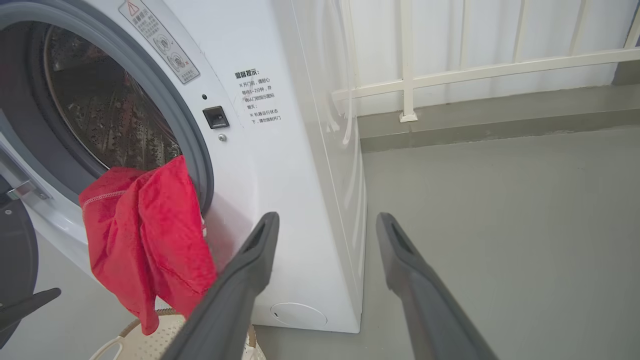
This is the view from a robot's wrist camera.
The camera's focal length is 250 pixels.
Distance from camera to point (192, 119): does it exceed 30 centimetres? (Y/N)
N

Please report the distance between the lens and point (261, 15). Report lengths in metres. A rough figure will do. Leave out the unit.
0.17

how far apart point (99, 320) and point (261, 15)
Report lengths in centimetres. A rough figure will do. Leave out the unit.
84

